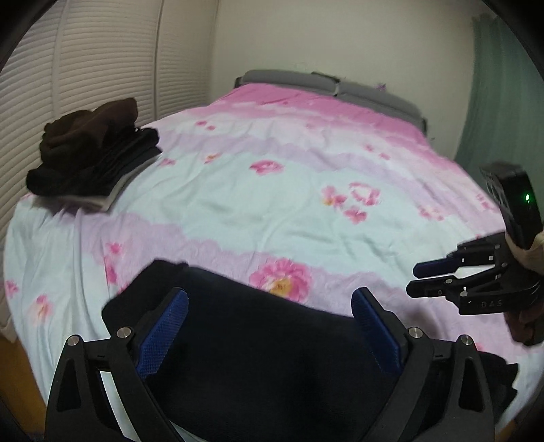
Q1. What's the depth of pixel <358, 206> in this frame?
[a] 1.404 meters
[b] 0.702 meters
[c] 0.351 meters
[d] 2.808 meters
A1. c

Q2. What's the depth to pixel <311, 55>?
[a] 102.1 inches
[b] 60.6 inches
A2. b

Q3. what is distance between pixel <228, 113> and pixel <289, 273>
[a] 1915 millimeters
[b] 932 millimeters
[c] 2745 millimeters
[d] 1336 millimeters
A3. b

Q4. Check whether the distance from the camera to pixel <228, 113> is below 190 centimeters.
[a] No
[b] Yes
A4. b

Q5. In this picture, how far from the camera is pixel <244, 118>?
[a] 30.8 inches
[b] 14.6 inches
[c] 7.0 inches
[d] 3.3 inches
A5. a

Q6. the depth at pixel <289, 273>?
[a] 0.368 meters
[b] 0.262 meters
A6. b

